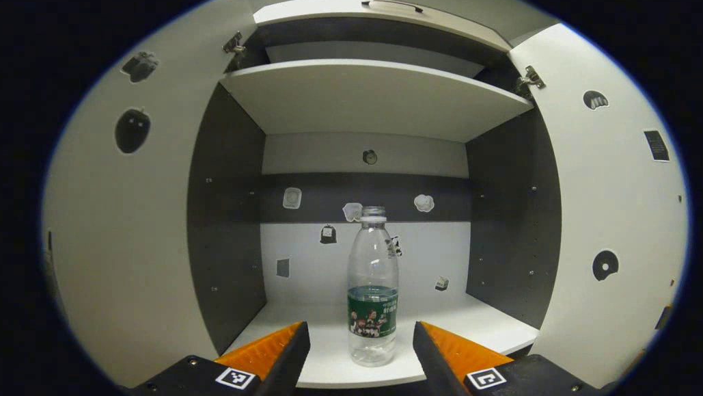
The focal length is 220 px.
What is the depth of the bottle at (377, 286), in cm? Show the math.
True size ≈ 5.6 cm
Opposite edges: (347, 286), (397, 286)
Apparent size = 397 - 347 = 50 px
Depth = focal length × true size / apparent size = 220 × 5.6 / 50 = 24.6 cm
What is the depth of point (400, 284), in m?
0.474
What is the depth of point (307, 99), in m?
0.292
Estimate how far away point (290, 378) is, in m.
0.090
